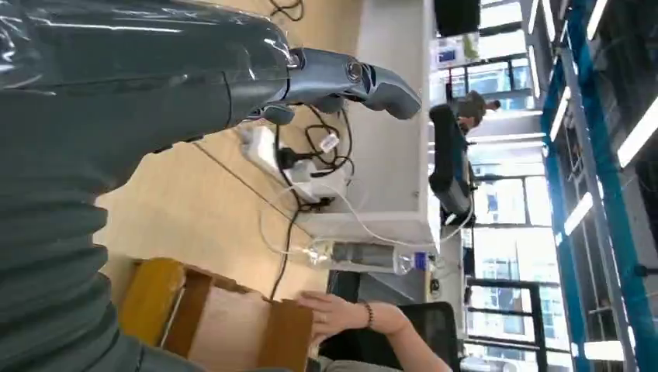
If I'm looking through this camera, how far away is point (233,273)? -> It's roughly 538 mm from the lens.
